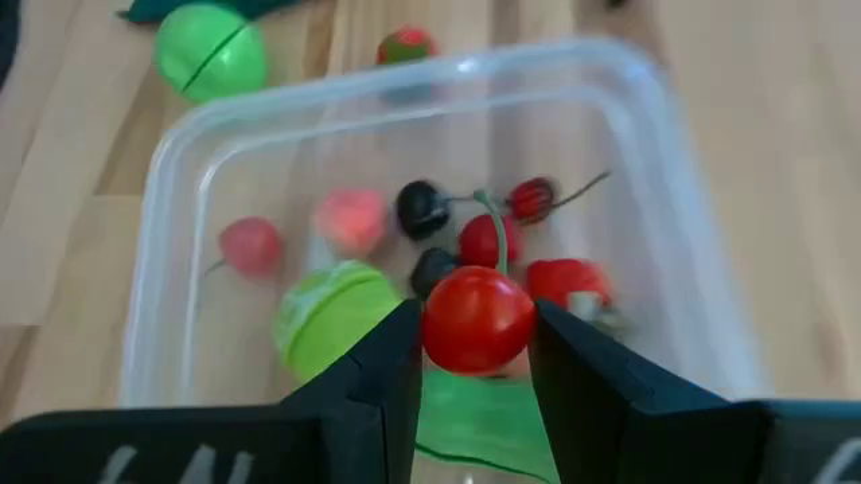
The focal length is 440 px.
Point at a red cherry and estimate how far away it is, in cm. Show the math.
Position in the image: (249, 239)
Endpoints: (243, 220), (262, 277)
Apparent size = sqrt((262 - 243)**2 + (277 - 220)**2) = 60 px
Real size ~ 2.7 cm
Distance from the camera = focal length * real size / apparent size = 440 * 2.7 / 60 = 19.8 cm
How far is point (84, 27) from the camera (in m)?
0.275
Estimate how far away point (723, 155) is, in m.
0.190
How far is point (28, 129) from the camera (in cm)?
25.5
